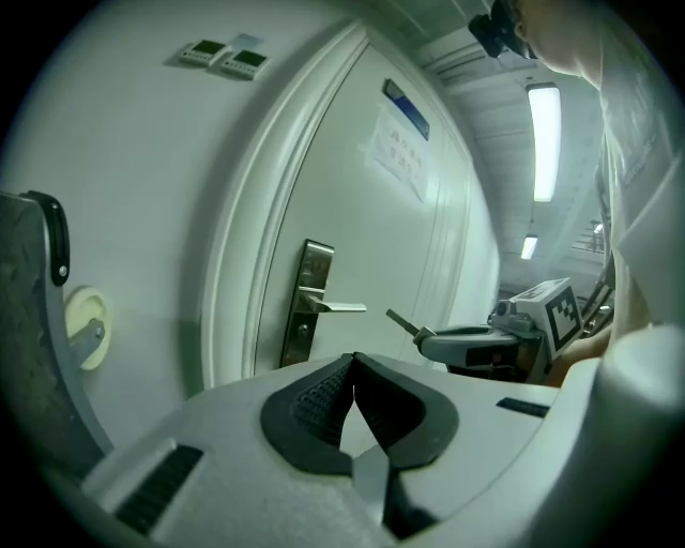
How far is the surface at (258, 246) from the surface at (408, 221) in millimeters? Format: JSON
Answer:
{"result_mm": 481}
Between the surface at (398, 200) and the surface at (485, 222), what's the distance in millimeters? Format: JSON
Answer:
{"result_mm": 1566}
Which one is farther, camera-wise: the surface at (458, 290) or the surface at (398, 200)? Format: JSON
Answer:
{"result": "surface at (458, 290)"}
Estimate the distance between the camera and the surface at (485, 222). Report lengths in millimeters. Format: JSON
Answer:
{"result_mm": 1332}
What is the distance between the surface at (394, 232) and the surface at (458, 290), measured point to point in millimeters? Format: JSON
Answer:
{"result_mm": 816}
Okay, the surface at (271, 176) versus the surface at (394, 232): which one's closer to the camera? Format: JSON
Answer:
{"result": "surface at (271, 176)"}
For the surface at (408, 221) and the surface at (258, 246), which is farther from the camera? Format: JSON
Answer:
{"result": "surface at (408, 221)"}
